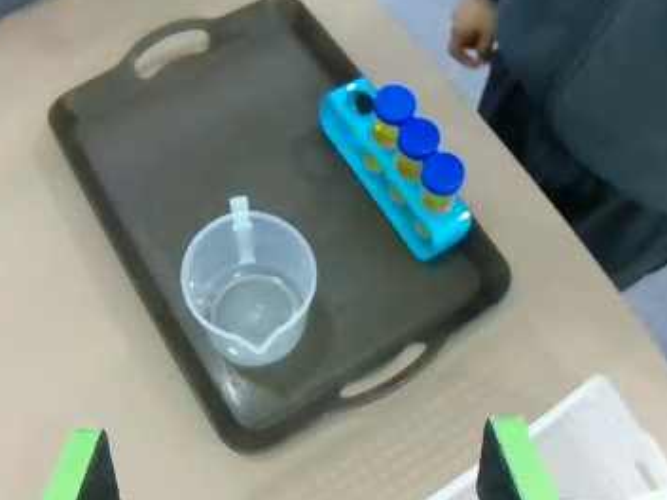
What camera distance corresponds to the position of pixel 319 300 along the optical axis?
1.950ft

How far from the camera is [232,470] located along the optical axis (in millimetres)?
540

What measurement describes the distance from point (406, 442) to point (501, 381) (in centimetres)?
10.0

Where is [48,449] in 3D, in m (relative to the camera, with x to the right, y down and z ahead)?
(-0.239, 0.171, 0.532)

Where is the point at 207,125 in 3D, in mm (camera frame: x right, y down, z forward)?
(-121, -120, 652)

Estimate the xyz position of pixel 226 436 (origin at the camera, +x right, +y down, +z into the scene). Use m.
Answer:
(-0.082, 0.146, 0.521)

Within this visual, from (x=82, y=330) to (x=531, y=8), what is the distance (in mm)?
530

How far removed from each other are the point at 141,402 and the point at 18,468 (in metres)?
0.125

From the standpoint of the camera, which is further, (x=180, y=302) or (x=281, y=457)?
(x=180, y=302)

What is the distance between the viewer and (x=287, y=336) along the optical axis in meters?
0.518

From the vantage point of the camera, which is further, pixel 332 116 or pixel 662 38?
pixel 332 116

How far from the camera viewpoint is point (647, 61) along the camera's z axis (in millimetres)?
535

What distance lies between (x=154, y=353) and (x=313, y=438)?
0.154m

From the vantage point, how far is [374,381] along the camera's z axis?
569 millimetres

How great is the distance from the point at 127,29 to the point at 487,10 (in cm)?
43.2

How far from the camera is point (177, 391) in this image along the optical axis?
22.12 inches

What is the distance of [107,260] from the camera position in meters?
0.599

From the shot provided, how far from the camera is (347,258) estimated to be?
2.003 feet

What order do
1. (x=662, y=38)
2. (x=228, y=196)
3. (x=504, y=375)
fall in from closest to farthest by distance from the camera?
(x=662, y=38)
(x=504, y=375)
(x=228, y=196)

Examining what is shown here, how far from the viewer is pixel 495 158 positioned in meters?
0.666

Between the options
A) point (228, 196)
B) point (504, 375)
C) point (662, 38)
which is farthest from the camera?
point (228, 196)

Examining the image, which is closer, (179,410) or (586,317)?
(179,410)

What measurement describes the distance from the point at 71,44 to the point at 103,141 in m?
0.138
